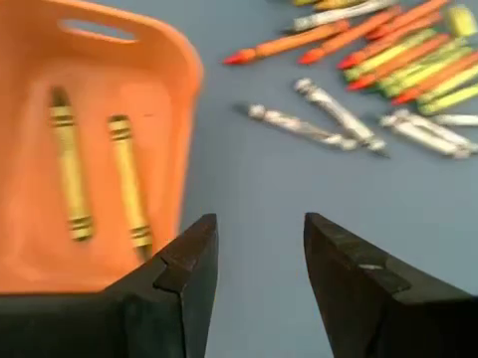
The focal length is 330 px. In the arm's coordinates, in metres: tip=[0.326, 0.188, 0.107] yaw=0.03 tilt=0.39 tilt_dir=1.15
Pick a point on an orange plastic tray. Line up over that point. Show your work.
Orange plastic tray: pixel (0, 248)
Where the gripper would land: (219, 203)
Offset right in the image ~ -0.127 m
Offset up in the image ~ -0.022 m
Image right, in the arm's axes = (cos(yaw), sin(yaw)) = (cos(0.03), sin(0.03)) = (1.000, 0.030)
Image up, in the arm's axes = (-sin(yaw), cos(yaw)) = (-0.030, 1.000)
Move = offset right * image right + offset up * image up = -0.127 * (1.000, 0.030) + (-0.022) * (-0.030, 1.000) = (-0.126, -0.026) m
Goal = tip + move = (0.326, 0.188) + (-0.126, -0.026) = (0.200, 0.162) m
Length of the move = sqrt((-0.126)**2 + (-0.026)**2) = 0.129 m
Lined up before the move (within 0.02 m)? 0.129 >= 0.02, so no
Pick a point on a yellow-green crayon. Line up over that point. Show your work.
Yellow-green crayon: pixel (80, 220)
Where the gripper would land: (219, 203)
Offset right in the image ~ -0.086 m
Offset up in the image ~ -0.008 m
Image right, in the arm's axes = (cos(yaw), sin(yaw)) = (cos(0.03), sin(0.03)) = (1.000, 0.030)
Image up, in the arm's axes = (-sin(yaw), cos(yaw)) = (-0.030, 1.000)
Move = offset right * image right + offset up * image up = -0.086 * (1.000, 0.030) + (-0.008) * (-0.030, 1.000) = (-0.086, -0.011) m
Goal = tip + move = (0.326, 0.188) + (-0.086, -0.011) = (0.240, 0.177) m
Length of the move = sqrt((-0.086)**2 + (-0.011)**2) = 0.087 m
Lined up before the move (within 0.02 m)? 0.087 >= 0.02, so no
